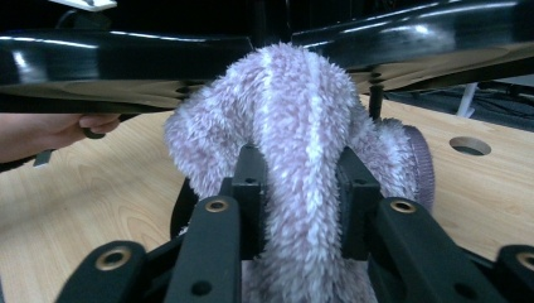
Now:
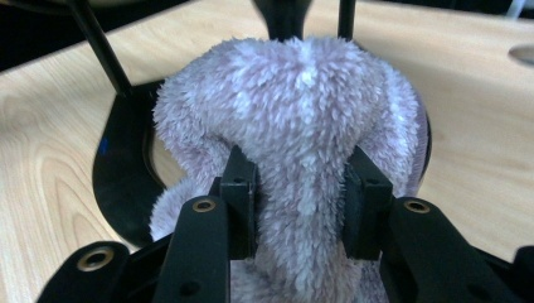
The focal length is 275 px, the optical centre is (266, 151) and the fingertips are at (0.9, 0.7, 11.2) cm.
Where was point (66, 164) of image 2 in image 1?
[146, 223]
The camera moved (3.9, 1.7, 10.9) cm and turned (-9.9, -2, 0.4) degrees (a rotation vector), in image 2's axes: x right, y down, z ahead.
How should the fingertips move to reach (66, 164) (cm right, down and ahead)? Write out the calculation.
In image 1: (146, 223)
Lens distortion: small
Corrected for the turn = (146, 223) rotated by (9.9, 2, -0.4) degrees = (161, 174)
Disparity in x = 161 - 66 = 95 px
Pixels from centre = 161 - 266 = -105 px
Depth = (focal length * move right - pixels from centre * move ahead) / disparity = (275 * 3.9 - (-105) * 10.9) / 95 = (1072.5 - (-1144.5)) / 95 = 2217 / 95 = 23.3 cm
Right of the camera: about -17.2 cm
Down from the camera: about 1.2 cm
From the fingertips = (right, down, depth) - fingertips = (-17.2, 1.2, 23.3) - (0.9, 0.7, 11.2) = (-18.1, 0.5, 12.1) cm
Between the fingers? no
